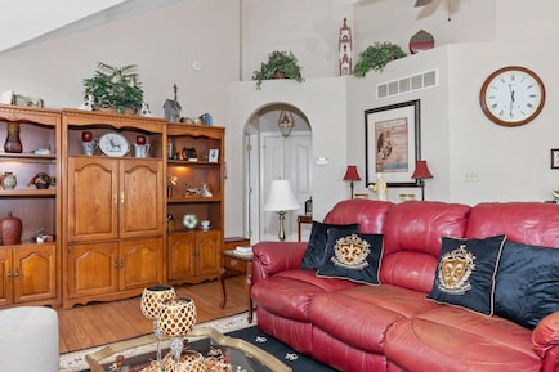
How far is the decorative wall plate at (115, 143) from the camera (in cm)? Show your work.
Endpoints: (98, 145), (129, 145)
True size ≈ 35.8 cm
Size in pixels = 129 - 98 = 31 px
Focal length ≈ 390 px
Depth = focal length × true size / size in pixels = 390 × 35.8 / 31 = 450.4 cm
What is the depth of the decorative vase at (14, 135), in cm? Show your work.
Endpoints: (13, 121), (13, 153)
True size ≈ 31.1 cm
Size in pixels = 153 - 121 = 32 px
Depth = focal length × true size / size in pixels = 390 × 31.1 / 32 = 379.0 cm
